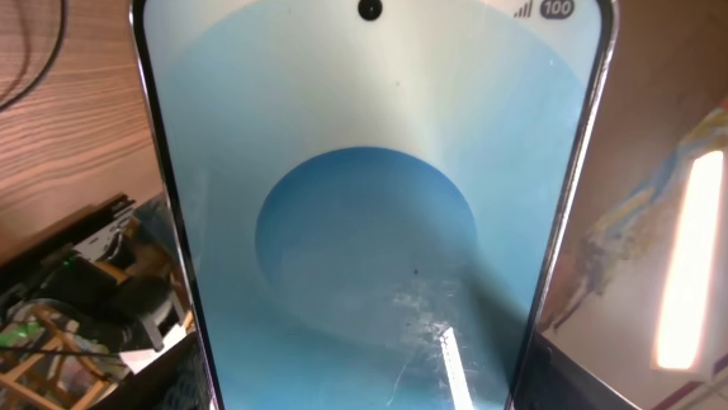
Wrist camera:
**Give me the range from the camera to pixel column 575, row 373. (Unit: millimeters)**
70 millimeters

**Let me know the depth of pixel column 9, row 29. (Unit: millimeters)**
275 millimeters

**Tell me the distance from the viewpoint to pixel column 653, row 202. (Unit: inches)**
83.4 inches

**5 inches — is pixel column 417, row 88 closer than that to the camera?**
yes

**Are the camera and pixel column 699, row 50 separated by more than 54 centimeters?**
yes

